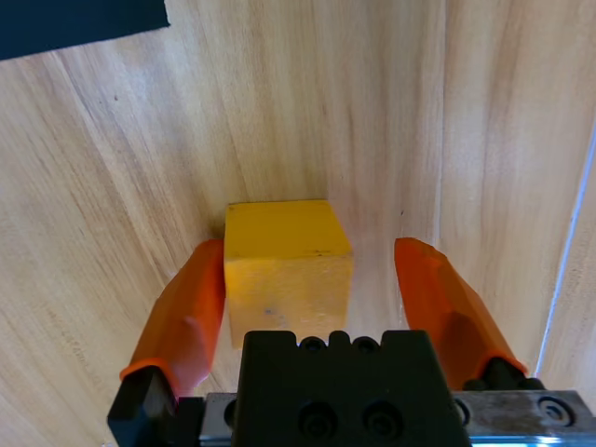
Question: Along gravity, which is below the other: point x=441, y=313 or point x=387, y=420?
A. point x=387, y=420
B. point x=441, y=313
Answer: B.

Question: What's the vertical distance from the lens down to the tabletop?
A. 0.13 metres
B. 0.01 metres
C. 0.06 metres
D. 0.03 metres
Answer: A.

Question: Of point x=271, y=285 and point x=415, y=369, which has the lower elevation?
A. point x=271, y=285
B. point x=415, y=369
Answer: A.

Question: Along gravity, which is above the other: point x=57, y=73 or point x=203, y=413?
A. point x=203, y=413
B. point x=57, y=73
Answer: A.

